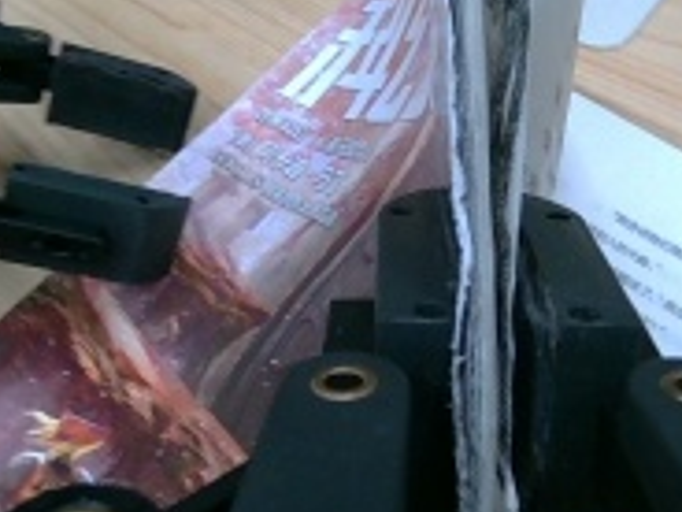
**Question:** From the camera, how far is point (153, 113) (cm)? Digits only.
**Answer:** 24.1

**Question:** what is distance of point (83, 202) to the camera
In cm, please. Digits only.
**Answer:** 19.3

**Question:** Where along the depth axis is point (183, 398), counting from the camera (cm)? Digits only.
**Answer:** 20.2

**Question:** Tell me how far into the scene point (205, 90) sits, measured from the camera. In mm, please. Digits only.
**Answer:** 266

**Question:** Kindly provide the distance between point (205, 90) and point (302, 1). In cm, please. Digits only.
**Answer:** 4.8

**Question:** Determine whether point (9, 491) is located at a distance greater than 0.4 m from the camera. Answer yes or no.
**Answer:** No.

